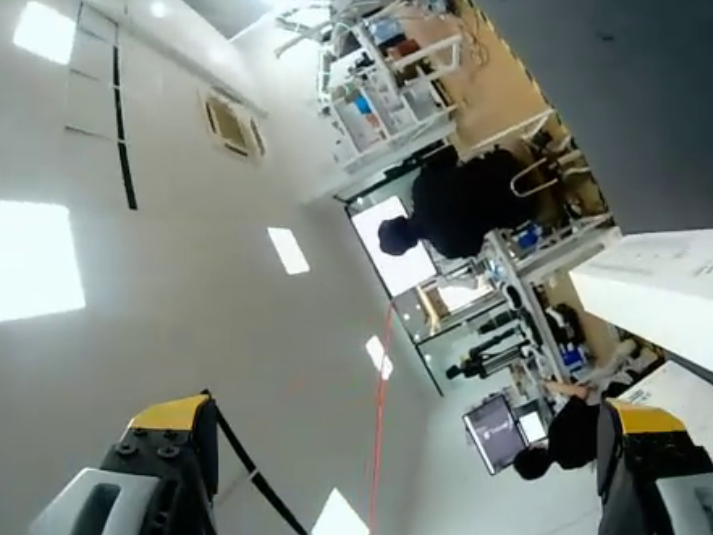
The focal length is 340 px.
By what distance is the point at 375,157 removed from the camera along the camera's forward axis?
4.68 metres

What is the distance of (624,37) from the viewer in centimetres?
17.9

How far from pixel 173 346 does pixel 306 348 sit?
1.62 m

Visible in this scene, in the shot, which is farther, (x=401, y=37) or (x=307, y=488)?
(x=401, y=37)

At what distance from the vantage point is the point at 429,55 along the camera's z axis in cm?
354.7

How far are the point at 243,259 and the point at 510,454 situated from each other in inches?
110.11

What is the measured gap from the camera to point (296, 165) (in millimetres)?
4934

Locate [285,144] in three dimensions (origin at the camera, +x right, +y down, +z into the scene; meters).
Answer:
(-1.137, -1.863, 4.941)

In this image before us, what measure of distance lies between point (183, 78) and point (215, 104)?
23.25 inches

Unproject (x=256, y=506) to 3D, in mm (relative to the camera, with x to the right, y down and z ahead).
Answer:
(-676, 1452, 1654)

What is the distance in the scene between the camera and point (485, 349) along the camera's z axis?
3.98 m

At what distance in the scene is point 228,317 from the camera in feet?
8.09

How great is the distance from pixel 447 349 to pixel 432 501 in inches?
125.88

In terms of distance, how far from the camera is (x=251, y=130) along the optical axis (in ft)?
14.07

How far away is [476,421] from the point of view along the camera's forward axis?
2.20 meters

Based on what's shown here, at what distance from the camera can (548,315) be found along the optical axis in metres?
3.83

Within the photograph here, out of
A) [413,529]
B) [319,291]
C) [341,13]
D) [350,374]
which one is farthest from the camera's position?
[319,291]

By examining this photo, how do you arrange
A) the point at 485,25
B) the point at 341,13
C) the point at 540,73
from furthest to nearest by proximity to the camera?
the point at 341,13 → the point at 485,25 → the point at 540,73

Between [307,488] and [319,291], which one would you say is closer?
[307,488]

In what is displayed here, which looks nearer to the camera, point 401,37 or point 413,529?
point 413,529

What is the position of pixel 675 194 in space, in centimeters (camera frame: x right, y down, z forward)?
(31.2, -7.2, 22.2)

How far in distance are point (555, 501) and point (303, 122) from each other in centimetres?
570.0

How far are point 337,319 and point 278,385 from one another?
5.829 feet
